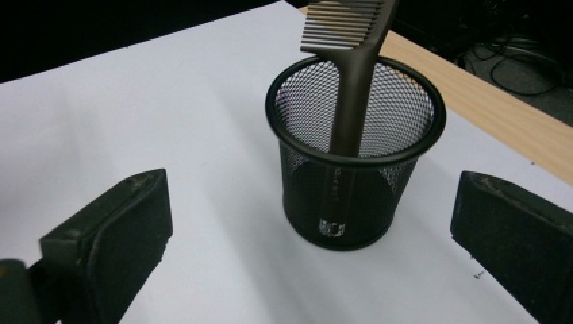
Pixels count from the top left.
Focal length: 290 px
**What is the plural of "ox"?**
Oxen

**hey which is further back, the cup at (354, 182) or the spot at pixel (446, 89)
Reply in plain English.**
The spot at pixel (446, 89) sits farther back.

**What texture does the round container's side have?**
It has a fine, see-through mesh of small holes.

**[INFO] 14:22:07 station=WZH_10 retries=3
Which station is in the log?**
The station in the log is WZH_10.

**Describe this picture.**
A dark comb stands in a black mesh holder on a white surface, with dark gripper fingers on either side.

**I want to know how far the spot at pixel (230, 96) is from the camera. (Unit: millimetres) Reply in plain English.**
About 318 mm.

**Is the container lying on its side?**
No, it's upright.

